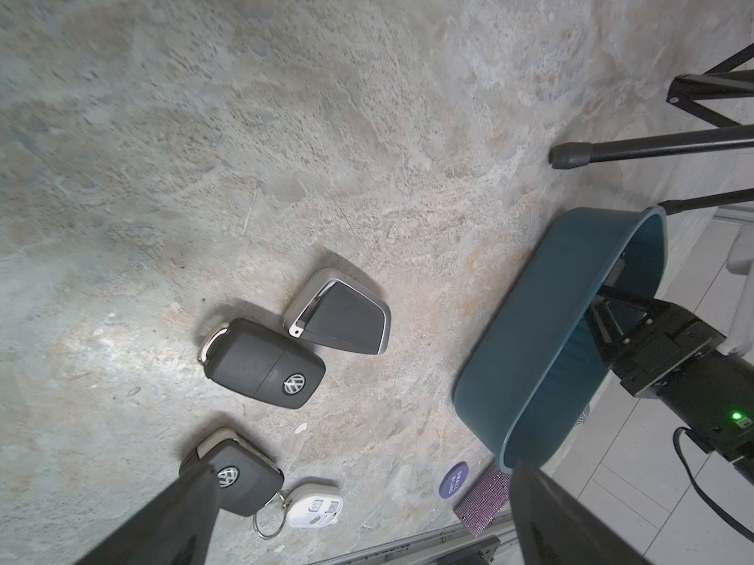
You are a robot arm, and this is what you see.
Prompt: I'm trying to figure out if the black car key at pixel (251,358) or the small white remote at pixel (314,502) is closer to the camera. Which?
Response: The black car key

Prompt: How broad is the black car key at pixel (251,358) in cm? Round it.
Response: 3 cm

Prompt: How far is the small white remote at pixel (314,502) away from the black car key at pixel (251,358) in cm? Round it.
Response: 14 cm

Prompt: How long is the black car key at pixel (251,358) in cm? Round it.
Response: 6 cm

